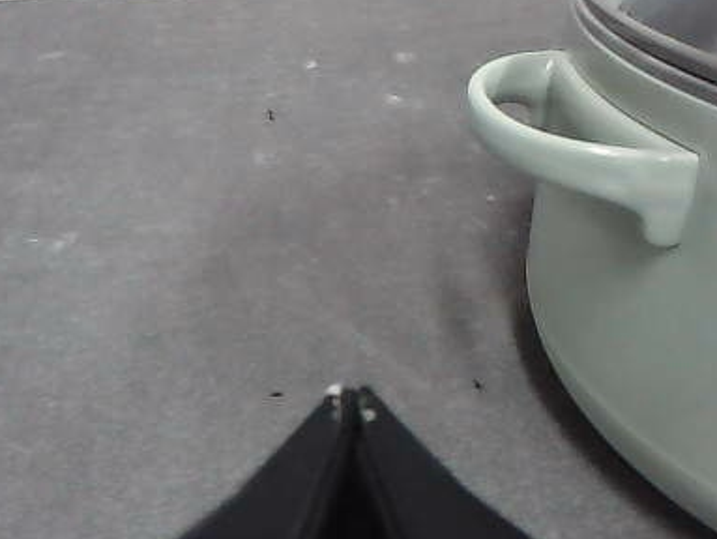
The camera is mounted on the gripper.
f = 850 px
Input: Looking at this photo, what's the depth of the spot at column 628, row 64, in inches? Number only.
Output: 8.3
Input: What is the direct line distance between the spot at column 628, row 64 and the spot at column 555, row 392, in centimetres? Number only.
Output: 13.4
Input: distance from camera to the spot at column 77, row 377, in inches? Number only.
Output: 12.6
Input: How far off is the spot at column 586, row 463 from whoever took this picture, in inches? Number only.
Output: 10.9
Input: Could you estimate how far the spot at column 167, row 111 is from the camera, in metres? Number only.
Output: 0.519
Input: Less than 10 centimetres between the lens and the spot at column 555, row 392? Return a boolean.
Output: False
